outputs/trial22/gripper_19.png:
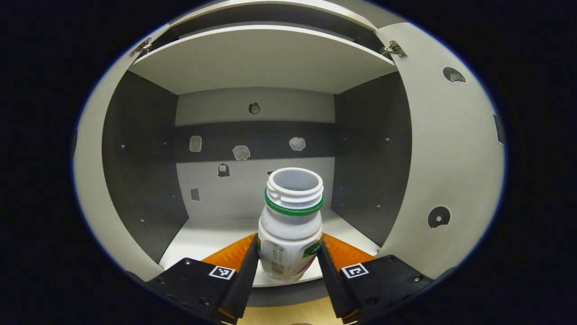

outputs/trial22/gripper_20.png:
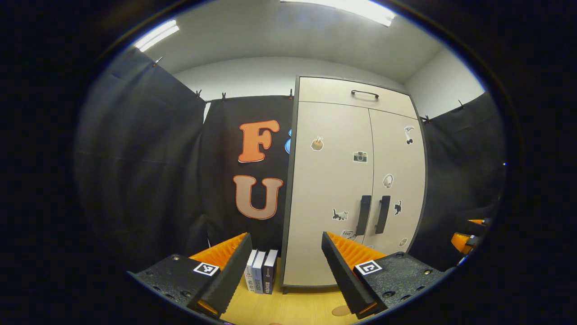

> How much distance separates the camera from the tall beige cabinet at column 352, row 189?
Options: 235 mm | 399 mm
399 mm
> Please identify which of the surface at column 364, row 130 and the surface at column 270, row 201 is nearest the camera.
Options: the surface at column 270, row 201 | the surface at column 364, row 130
the surface at column 364, row 130
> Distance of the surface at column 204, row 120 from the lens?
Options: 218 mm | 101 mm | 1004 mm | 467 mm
1004 mm
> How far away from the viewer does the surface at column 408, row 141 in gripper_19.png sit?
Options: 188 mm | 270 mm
188 mm
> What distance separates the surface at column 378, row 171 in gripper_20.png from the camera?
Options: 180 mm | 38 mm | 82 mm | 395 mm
395 mm
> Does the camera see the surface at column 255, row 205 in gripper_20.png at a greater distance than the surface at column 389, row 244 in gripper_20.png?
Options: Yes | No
Yes
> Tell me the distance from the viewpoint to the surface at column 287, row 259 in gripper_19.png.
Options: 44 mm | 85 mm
85 mm
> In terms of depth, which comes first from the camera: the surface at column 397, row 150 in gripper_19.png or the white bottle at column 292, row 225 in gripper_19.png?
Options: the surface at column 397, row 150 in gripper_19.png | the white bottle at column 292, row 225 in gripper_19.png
the white bottle at column 292, row 225 in gripper_19.png
